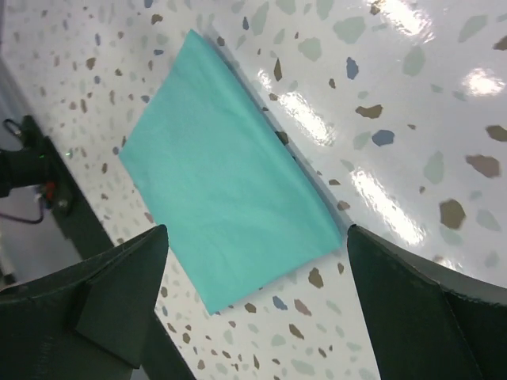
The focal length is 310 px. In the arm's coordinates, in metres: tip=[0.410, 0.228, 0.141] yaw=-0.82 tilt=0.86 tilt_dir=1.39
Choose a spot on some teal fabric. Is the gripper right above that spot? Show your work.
Teal fabric: pixel (215, 177)
Going straight down, the gripper lands at: (348, 189)
Offset right in the picture ≈ -0.140 m
Offset up in the picture ≈ -0.003 m
Picture right, in the arm's axes = (cos(yaw), sin(yaw)) = (cos(-0.82), sin(-0.82)) = (0.682, -0.731)
Picture up, in the arm's axes = (-sin(yaw), cos(yaw)) = (0.731, 0.682)
Move = offset right * picture right + offset up * picture up = -0.140 * (0.682, -0.731) + (-0.003) * (0.731, 0.682) = (-0.098, 0.100) m
Target = tip + move = (0.410, 0.228) + (-0.098, 0.100) = (0.312, 0.328) m
Length of the move = sqrt((-0.098)^2 + 0.100^2) = 0.140 m
Lined up (within 0.02 m)? 0.140 >= 0.02, so no
